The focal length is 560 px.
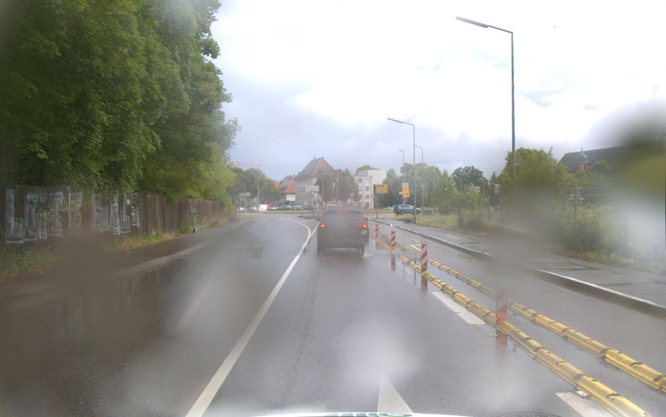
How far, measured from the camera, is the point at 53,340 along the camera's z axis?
14985mm

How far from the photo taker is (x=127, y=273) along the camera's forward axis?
45.0 feet

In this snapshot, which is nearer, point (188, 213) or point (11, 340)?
point (11, 340)

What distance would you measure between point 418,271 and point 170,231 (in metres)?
19.2

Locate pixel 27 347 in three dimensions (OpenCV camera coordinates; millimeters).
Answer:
(-7687, 3356, 13862)

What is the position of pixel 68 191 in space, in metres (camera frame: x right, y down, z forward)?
(-7.88, -0.38, 16.38)

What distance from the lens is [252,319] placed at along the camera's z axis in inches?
319

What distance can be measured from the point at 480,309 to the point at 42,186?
48.5 ft

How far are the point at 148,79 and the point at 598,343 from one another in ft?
36.4

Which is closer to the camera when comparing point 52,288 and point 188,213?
point 52,288

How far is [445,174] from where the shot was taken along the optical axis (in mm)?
74558

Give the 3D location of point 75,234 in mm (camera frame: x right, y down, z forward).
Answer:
(-7246, 758, 15407)

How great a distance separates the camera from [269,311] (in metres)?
8.89

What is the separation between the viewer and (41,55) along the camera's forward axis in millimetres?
8470

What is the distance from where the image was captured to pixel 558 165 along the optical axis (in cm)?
3906

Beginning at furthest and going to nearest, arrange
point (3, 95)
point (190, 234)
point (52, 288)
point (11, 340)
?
1. point (190, 234)
2. point (11, 340)
3. point (52, 288)
4. point (3, 95)

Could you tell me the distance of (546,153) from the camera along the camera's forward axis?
39.2m

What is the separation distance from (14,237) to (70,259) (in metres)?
2.08

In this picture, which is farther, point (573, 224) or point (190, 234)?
point (190, 234)

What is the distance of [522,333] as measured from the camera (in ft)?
23.4

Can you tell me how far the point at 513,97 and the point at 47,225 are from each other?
17697 mm

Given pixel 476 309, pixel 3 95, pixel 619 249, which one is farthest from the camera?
pixel 619 249

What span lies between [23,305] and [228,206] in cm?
5091
